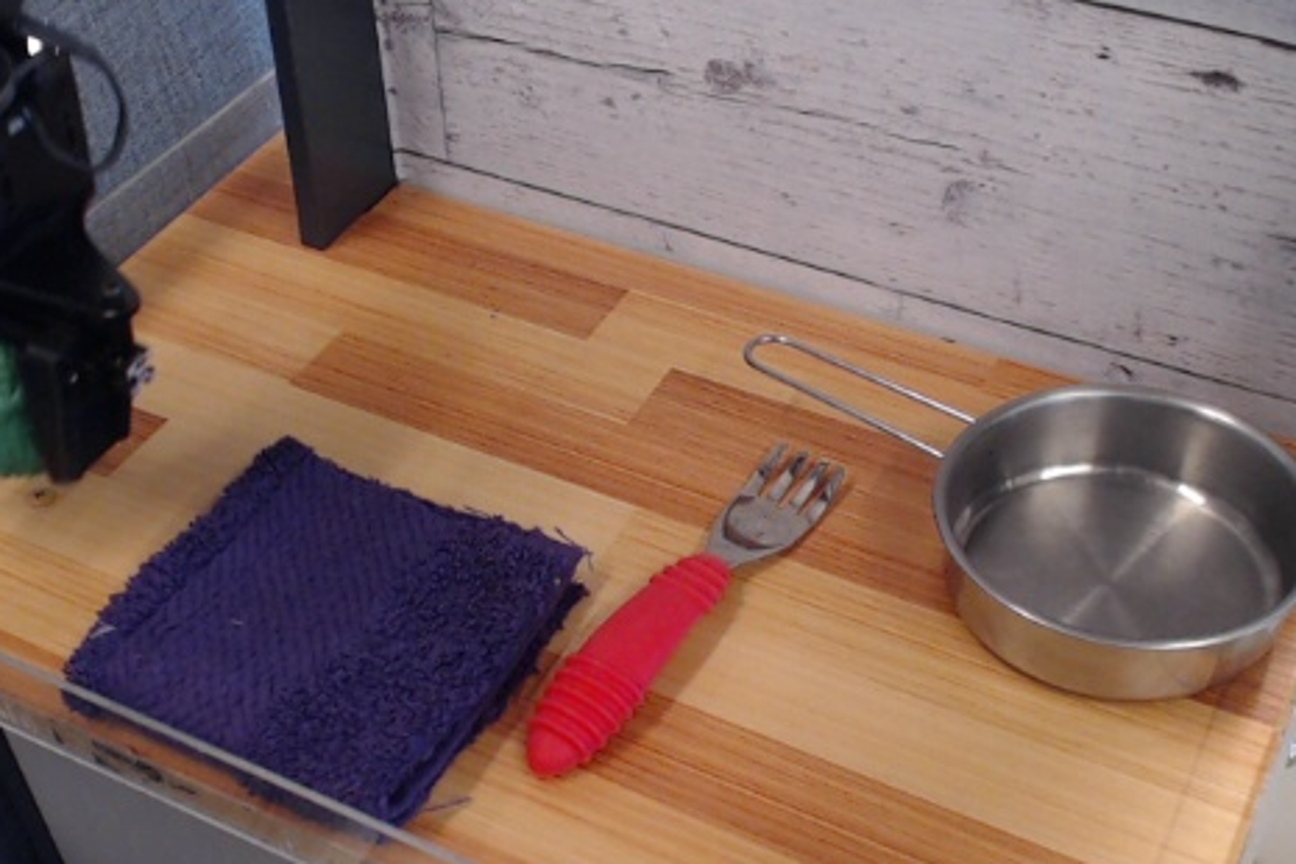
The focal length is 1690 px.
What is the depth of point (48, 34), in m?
0.414
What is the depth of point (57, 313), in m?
0.426
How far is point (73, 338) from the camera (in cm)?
42.5
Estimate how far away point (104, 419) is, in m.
0.462
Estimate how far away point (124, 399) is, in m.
0.460
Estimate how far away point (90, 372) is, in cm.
43.2
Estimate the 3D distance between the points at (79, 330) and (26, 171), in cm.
4.0
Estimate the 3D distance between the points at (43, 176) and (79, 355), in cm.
4.5
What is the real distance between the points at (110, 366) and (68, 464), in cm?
3.8
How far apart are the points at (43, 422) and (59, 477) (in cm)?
2.2
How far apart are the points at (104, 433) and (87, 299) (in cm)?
6.0
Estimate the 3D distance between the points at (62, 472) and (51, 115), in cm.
9.5
